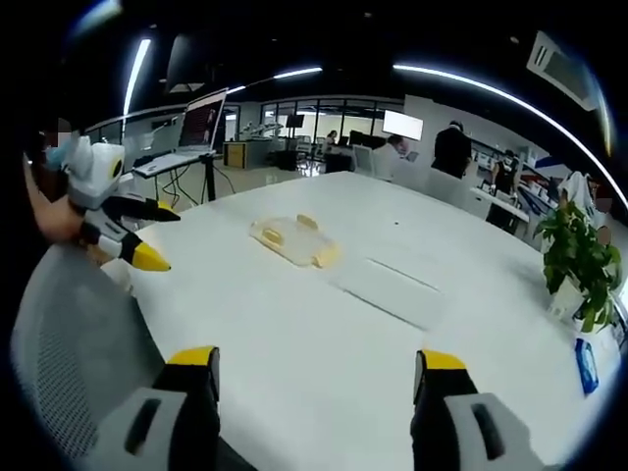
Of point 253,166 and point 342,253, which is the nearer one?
point 342,253

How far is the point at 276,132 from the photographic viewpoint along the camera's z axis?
4977 mm

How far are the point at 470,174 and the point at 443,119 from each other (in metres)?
2.658

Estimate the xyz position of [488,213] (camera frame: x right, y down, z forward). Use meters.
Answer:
(2.265, -0.518, 1.967)

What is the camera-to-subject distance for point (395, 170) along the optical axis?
2.303m

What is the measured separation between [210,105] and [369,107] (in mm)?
5683

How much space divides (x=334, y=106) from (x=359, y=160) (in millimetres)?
4084

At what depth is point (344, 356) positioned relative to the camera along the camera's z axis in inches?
8.42

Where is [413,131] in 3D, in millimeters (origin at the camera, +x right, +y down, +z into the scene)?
(1431, -1759, 2381)

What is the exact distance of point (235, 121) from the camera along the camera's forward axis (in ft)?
16.836

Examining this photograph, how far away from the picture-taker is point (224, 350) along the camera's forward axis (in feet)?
0.662

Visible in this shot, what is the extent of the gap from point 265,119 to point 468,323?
7058 mm

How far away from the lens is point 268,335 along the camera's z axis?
0.756 ft

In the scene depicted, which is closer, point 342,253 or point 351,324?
point 351,324

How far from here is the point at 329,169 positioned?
4.330 metres

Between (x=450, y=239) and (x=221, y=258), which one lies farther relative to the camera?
(x=450, y=239)

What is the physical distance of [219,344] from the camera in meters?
0.207
